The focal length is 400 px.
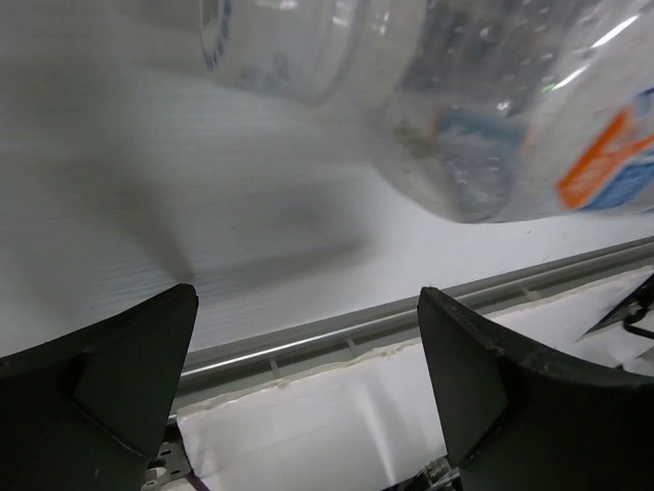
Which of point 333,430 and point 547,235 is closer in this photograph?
point 547,235

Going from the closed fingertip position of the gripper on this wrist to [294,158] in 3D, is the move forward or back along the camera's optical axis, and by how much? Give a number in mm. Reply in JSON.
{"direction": "back", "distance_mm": 22}

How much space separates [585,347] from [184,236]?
0.516m

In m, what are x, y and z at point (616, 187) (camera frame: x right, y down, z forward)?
(0.066, -0.014, 0.087)

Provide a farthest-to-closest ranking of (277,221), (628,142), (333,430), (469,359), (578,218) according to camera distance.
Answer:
(333,430) > (578,218) > (277,221) > (469,359) > (628,142)

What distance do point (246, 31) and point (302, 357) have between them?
181 mm

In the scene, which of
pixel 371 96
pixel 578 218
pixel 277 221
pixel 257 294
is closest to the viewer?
pixel 371 96

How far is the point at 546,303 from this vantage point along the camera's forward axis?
30.6 centimetres

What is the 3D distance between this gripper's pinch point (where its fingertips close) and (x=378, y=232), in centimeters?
4.5

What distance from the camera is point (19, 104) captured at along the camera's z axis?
0.089m

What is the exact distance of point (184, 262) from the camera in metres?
0.142

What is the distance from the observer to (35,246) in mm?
116

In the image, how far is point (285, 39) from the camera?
0.329 feet

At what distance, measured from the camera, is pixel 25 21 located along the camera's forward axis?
7.9cm

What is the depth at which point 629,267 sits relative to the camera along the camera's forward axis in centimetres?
33.5

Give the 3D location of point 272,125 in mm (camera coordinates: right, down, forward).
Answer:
(-14, -36, 116)

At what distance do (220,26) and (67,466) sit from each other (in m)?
0.098

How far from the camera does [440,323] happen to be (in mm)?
123

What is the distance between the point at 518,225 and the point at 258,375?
167 mm

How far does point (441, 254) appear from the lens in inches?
8.05

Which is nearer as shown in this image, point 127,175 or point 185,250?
point 127,175

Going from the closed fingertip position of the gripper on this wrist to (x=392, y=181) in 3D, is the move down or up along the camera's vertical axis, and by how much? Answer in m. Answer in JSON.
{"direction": "up", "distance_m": 0.042}

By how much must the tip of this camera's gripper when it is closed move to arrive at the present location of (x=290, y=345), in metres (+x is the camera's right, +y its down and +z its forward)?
(-0.010, 0.036, 0.070)

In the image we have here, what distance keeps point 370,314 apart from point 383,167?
0.103m

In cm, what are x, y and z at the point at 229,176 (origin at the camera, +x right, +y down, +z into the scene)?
(-2.8, -2.2, 12.3)

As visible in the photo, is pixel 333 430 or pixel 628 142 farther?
pixel 333 430

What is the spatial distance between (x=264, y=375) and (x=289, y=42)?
0.183 m
